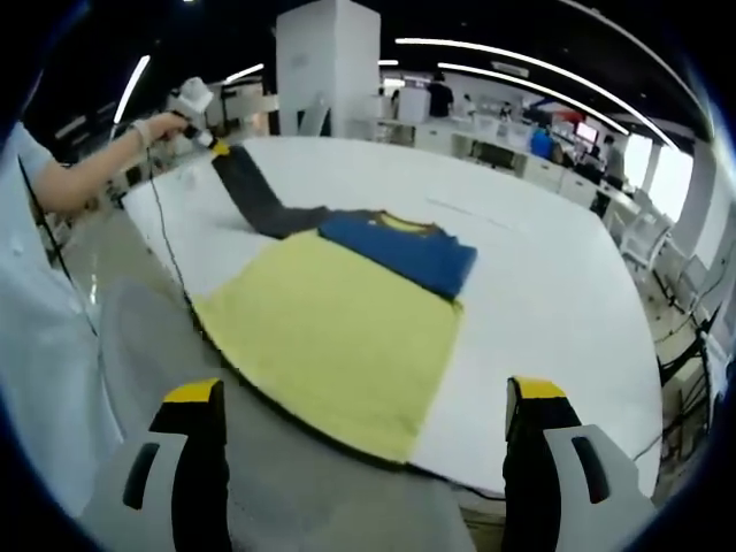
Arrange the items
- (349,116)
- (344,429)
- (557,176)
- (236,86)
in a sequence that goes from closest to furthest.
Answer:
(344,429), (557,176), (349,116), (236,86)

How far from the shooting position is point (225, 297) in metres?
0.346

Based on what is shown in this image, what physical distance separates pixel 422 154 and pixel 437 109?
339.3 centimetres

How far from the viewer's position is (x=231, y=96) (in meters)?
4.144

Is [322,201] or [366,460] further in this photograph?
[322,201]

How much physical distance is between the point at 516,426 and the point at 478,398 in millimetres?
206

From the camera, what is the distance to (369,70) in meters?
2.435

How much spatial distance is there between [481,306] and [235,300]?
0.384 m

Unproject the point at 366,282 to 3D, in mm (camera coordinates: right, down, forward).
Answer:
(4, 9, 380)

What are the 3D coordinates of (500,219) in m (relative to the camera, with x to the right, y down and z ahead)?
(0.370, -0.155, 0.572)

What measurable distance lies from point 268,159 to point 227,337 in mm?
977

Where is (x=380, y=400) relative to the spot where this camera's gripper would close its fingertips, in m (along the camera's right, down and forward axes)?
(0.006, 0.080, 0.113)

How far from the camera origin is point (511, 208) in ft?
2.079

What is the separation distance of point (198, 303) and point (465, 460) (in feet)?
1.393

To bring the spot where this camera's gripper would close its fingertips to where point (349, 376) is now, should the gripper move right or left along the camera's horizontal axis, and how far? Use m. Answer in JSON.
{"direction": "left", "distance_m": 0.028}

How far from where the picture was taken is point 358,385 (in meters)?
0.254

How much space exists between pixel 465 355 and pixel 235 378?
292 mm

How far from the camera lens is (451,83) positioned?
4.535 m

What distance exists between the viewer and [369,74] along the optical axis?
246.9cm

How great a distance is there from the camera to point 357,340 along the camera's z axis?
300mm

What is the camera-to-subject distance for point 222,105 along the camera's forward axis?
4.157 metres

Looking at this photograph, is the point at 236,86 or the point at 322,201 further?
the point at 236,86

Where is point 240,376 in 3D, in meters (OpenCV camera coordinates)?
(-0.151, 0.123, 0.255)

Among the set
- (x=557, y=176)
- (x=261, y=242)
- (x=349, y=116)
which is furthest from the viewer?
(x=349, y=116)

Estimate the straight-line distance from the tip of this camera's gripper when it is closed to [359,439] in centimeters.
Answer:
13.4

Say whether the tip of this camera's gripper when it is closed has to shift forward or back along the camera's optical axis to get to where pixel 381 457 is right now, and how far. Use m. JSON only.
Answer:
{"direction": "forward", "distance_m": 0.062}

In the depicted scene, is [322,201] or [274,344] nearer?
[274,344]
